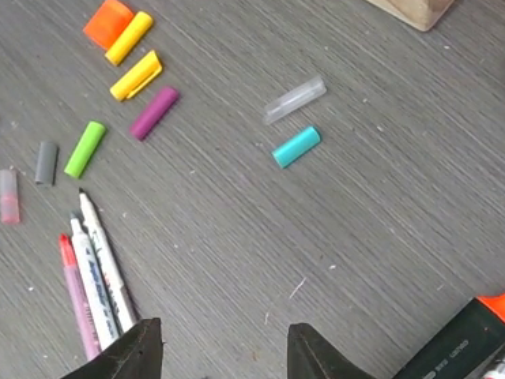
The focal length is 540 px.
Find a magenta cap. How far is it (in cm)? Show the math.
Location: (166, 96)
Edge pixels: (134, 135), (174, 88)
Apparent span = √((174 − 134)² + (135 − 88)²) = 62 px
Real span ≈ 4.2 cm
Depth = focal length × real span / apparent span = 540 × 4.2 / 62 = 36.6 cm
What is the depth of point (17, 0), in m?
0.422
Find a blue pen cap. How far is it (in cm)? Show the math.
Location: (306, 139)
Edge pixels: (276, 161), (318, 133)
Apparent span = √((318 − 276)² + (161 − 133)²) = 50 px
Real span ≈ 3.1 cm
Depth = focal length × real span / apparent span = 540 × 3.1 / 50 = 33.5 cm
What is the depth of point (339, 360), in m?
0.111
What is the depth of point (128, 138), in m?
0.376
